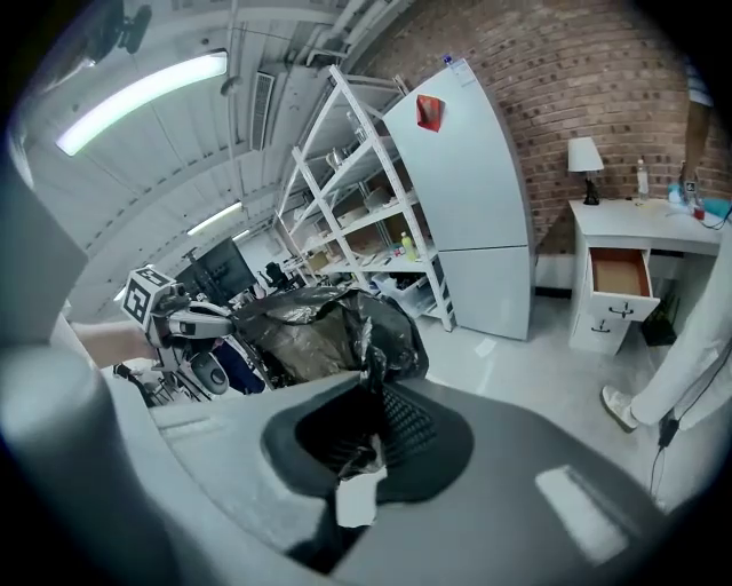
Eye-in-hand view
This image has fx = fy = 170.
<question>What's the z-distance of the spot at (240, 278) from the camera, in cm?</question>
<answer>around 198 centimeters</answer>
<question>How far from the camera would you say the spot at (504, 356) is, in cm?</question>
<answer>around 91 centimeters</answer>
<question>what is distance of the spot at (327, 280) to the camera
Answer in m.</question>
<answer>around 2.77 meters</answer>
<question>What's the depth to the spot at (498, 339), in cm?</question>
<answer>around 104 centimeters</answer>
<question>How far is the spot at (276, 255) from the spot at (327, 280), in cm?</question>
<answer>around 359 centimeters</answer>
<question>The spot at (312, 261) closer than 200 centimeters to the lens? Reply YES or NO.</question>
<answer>NO</answer>
